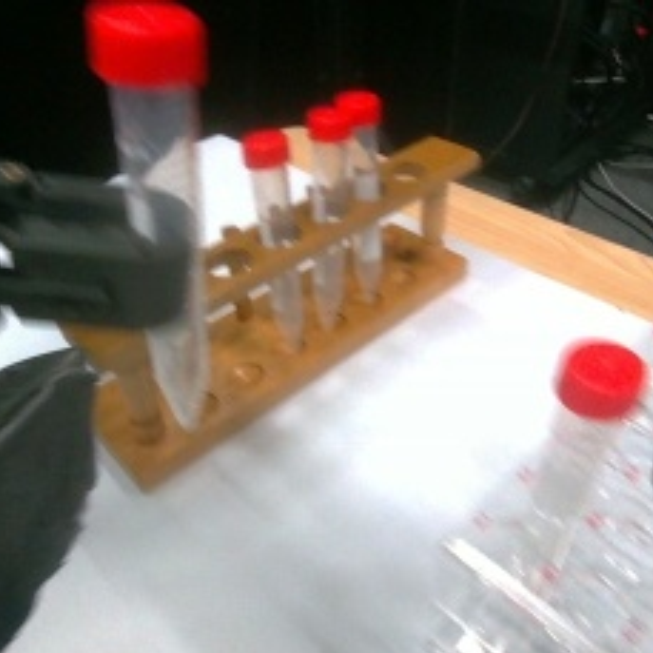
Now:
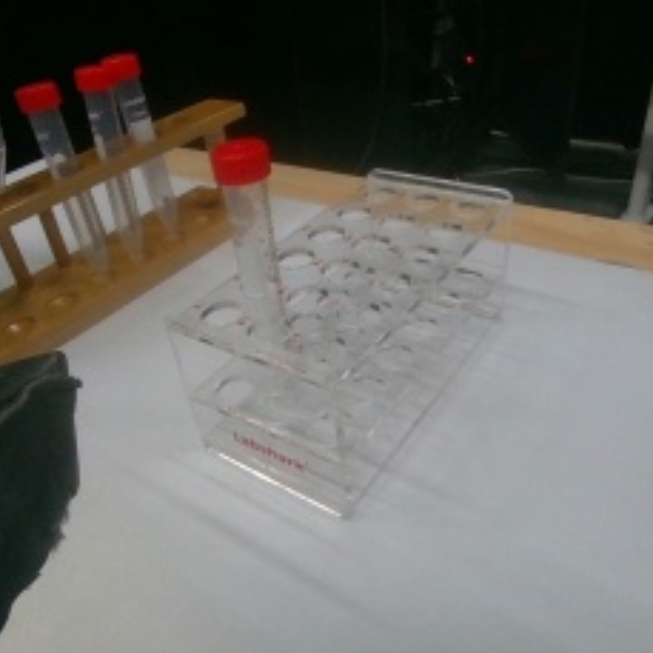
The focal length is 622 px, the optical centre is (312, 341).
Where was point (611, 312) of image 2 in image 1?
out of view
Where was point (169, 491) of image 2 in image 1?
out of view
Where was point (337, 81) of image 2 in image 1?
[496, 48]
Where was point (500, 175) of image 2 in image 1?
[650, 169]
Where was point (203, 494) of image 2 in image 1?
out of view
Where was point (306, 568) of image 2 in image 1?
out of view
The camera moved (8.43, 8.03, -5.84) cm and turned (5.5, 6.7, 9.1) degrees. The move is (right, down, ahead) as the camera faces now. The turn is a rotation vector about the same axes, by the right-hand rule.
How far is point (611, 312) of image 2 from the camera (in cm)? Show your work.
In image 1: out of view, so can't triangulate
Estimated depth ≈ 33.1 cm
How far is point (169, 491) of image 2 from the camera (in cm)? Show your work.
In image 1: out of view, so can't triangulate
Estimated depth ≈ 26.5 cm
